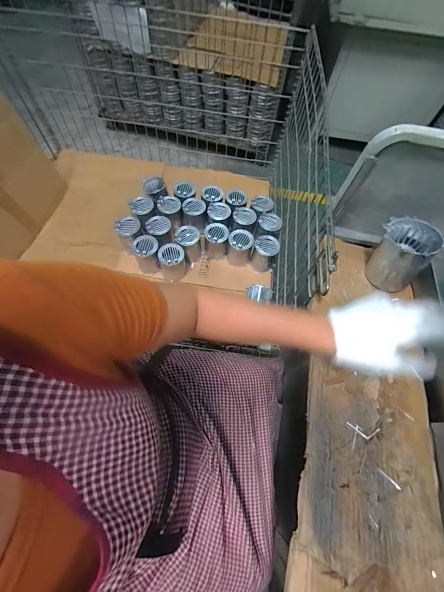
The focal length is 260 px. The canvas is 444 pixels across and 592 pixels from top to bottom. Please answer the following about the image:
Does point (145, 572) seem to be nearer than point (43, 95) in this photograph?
Yes

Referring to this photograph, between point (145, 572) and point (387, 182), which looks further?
point (387, 182)

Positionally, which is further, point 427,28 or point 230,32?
point 427,28

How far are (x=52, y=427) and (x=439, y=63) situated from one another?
2.127 m

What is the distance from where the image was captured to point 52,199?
4.271ft

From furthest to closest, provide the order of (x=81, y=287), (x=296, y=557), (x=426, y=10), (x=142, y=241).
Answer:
(x=426, y=10), (x=142, y=241), (x=296, y=557), (x=81, y=287)

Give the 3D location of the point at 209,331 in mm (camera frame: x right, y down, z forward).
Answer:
(-17, 52, 379)

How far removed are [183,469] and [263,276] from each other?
28.01 inches

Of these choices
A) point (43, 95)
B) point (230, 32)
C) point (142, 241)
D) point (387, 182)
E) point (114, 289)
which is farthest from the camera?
point (43, 95)

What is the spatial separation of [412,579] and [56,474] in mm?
465

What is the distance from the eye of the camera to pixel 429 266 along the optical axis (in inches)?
20.21

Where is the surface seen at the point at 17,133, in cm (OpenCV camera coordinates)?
(-87.5, -69.7, 113.2)

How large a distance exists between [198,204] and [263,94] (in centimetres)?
83.0

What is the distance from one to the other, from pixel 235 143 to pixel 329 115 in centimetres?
67.2

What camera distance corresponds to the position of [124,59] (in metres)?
1.262

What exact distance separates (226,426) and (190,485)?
12.7 cm

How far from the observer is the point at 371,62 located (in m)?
1.404

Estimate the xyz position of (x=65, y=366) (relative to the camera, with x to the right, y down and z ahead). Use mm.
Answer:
(-115, 52, 194)

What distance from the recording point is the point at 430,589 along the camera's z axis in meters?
0.341

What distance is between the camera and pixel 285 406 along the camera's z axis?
107.1 cm

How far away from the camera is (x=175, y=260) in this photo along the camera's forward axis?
869 mm

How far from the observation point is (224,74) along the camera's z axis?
131.1cm

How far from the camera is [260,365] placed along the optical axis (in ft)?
2.183
